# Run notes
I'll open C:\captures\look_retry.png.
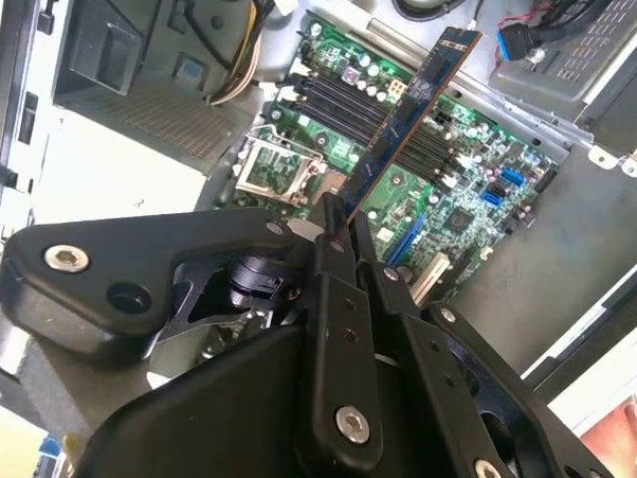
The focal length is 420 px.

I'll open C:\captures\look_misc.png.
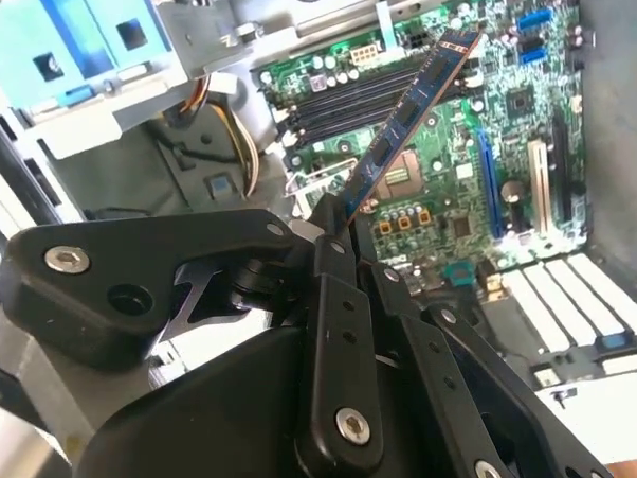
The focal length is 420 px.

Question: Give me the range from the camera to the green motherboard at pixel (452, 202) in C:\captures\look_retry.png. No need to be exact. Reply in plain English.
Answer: That's 379 millimetres.

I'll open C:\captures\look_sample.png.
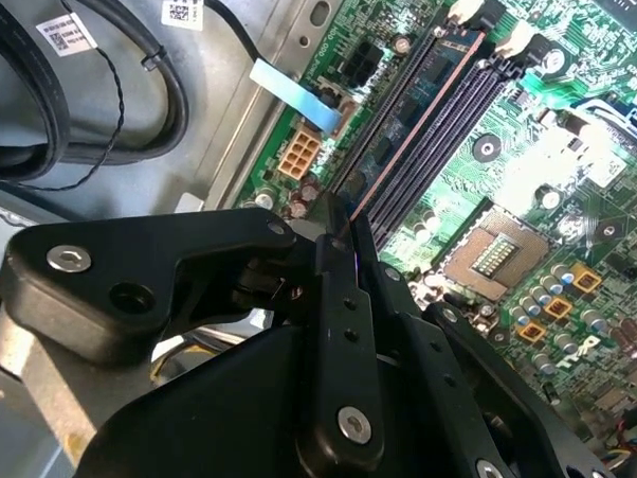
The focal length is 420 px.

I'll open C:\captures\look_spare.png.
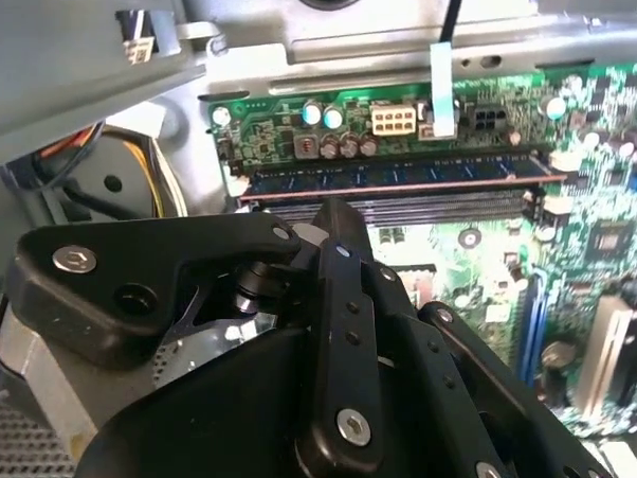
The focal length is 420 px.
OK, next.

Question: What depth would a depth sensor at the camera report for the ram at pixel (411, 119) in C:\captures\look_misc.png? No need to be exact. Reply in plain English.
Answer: Close to 140 millimetres.

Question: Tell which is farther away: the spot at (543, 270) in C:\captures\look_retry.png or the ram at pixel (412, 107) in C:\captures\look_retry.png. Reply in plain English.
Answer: Farther: the spot at (543, 270) in C:\captures\look_retry.png

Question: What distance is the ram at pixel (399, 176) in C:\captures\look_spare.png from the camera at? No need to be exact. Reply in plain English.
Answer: Looks like 181 millimetres.

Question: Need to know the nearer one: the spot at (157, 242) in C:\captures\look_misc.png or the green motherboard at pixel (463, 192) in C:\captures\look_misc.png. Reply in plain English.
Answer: The spot at (157, 242) in C:\captures\look_misc.png is closer to the camera.

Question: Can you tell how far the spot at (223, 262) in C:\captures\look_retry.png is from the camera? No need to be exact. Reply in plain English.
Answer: Estimated at 101 millimetres.

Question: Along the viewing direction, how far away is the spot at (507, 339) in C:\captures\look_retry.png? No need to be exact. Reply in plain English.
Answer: I'd estimate 336 millimetres.

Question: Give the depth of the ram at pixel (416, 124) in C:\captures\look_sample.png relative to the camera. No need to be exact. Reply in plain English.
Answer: It's 163 millimetres away.

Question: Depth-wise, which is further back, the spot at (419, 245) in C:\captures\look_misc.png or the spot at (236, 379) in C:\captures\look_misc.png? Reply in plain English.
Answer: It's the spot at (419, 245) in C:\captures\look_misc.png.

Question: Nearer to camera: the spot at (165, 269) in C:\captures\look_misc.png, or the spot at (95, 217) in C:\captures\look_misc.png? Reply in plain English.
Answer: The spot at (165, 269) in C:\captures\look_misc.png is in front.

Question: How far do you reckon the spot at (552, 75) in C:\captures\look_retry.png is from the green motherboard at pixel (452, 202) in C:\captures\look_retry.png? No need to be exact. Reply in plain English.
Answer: Around 147 millimetres, point to point.

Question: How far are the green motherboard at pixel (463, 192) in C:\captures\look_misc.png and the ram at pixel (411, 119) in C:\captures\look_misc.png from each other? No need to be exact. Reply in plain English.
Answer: Somewhere around 253 millimetres.

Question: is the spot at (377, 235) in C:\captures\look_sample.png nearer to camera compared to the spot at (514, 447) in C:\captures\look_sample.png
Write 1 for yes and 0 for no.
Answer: 0

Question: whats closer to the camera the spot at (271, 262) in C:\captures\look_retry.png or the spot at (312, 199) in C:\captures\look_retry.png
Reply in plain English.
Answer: Going with the spot at (271, 262) in C:\captures\look_retry.png.

